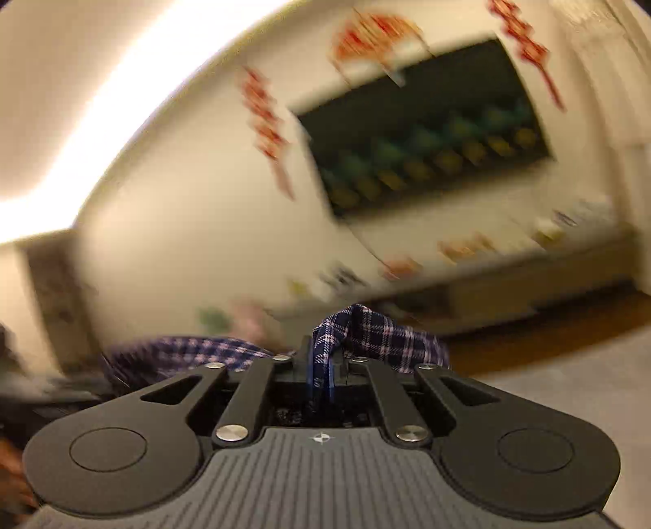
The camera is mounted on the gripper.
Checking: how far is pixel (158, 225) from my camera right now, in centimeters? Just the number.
286.8
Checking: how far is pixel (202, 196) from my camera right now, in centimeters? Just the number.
255.7
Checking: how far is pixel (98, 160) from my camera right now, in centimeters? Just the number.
269.5
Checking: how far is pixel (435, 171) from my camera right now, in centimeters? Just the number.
169.3
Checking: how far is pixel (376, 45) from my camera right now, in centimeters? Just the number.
163.5
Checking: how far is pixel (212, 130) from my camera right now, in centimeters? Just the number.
234.7
